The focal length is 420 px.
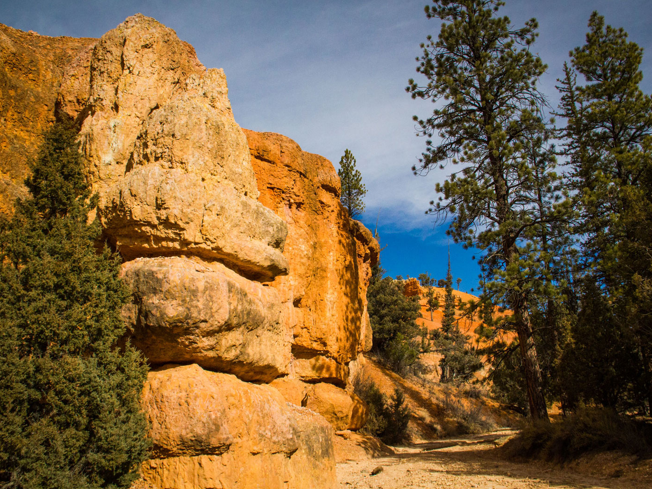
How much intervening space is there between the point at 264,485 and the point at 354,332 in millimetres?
5926

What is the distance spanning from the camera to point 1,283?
4515mm

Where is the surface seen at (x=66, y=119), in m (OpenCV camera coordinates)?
(-4.78, -2.31, 7.84)

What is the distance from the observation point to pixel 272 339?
21.8 ft

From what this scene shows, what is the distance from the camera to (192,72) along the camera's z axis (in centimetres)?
788

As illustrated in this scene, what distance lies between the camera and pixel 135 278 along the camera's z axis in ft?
17.7

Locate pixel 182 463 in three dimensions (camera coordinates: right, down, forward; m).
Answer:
(-1.67, 2.55, 4.94)

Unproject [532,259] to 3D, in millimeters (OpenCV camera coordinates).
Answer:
(4595, 328, 9382)

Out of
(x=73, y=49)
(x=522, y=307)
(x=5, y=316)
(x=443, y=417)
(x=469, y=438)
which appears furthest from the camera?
(x=443, y=417)

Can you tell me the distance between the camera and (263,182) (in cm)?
965

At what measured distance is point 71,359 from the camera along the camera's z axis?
14.5 feet

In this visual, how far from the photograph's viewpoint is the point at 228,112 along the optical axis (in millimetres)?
7287

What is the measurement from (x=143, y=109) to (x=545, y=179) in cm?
939

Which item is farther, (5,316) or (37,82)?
(37,82)

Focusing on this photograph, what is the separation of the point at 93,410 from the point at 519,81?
39.7 feet

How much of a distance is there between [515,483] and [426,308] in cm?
5239

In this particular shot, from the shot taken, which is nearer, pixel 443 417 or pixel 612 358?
pixel 612 358

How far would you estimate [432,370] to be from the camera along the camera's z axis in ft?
92.7

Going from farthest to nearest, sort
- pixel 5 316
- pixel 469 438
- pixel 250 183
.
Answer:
pixel 469 438 > pixel 250 183 > pixel 5 316

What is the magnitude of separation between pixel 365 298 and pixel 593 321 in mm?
6006

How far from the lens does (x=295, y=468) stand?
5.80 meters

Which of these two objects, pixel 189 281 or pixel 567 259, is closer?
pixel 189 281

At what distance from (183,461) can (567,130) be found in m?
15.5
